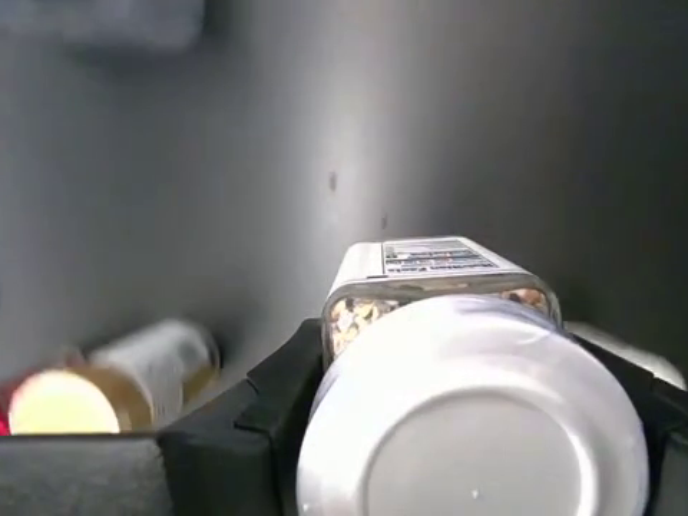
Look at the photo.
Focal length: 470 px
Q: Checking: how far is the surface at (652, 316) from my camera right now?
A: 28.4 centimeters, roughly.
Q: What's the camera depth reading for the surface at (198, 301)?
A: Estimated at 34.4 centimeters.
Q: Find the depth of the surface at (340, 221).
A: I'd say 31.8 centimeters.
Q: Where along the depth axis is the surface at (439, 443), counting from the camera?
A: 5.5 centimeters from the camera.
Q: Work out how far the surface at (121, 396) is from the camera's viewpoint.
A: I'd say 24.8 centimeters.
